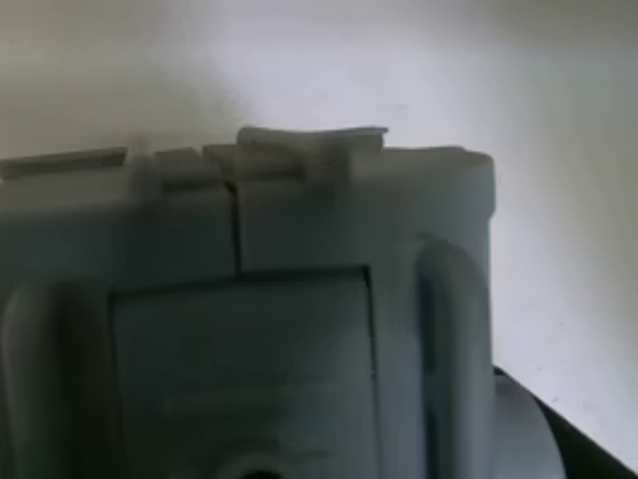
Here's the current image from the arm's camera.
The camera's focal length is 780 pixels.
Compute the depth of the point at (514, 237) in camera coordinates. Give it in millimeters. Digits only.
157
Next, the distance between the point at (514, 237) and the point at (217, 104). Give it in millimeters. Digits only.
63
Find the depth of the point at (51, 160). Give it in millimeters. Digits only.
150
I'm trying to tell which is farther from the camera, the point at (217, 104) or the point at (54, 263).
point at (217, 104)
Give the depth of the point at (111, 46) relative to the camera. Give it in millimeters. Digits only.
162
Give me the direct distance from the point at (359, 412) to the point at (111, 46). Give it in millimeters. Digits only.
117
Quick one: depth of the point at (359, 412) in millimeters? Digits only.
72
